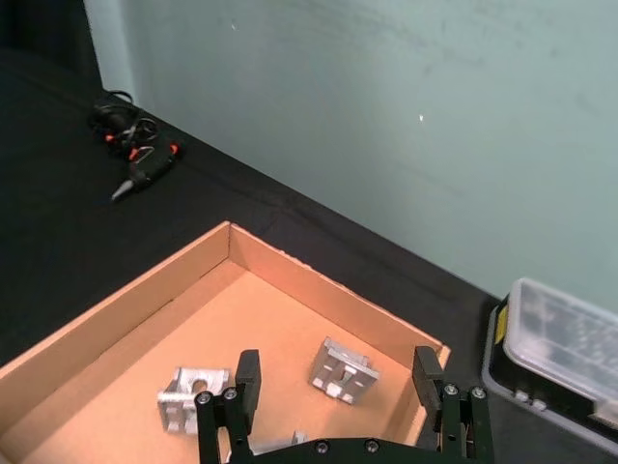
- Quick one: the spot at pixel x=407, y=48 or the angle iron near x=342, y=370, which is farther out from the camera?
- I think the spot at pixel x=407, y=48.
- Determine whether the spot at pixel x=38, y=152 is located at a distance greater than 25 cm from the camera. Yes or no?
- yes
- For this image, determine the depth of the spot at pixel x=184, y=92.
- 87.4 cm.
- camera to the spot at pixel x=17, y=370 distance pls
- Looks like 20.0 cm.
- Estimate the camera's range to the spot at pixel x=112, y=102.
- It's roughly 42.4 cm from the lens.
